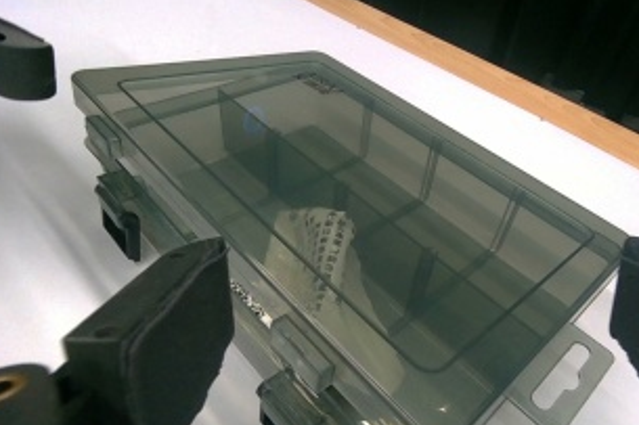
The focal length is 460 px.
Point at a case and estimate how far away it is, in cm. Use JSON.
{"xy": [420, 266], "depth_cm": 17.3}
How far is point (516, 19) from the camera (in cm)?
135.0
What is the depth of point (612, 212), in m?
0.272
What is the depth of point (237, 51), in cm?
36.1
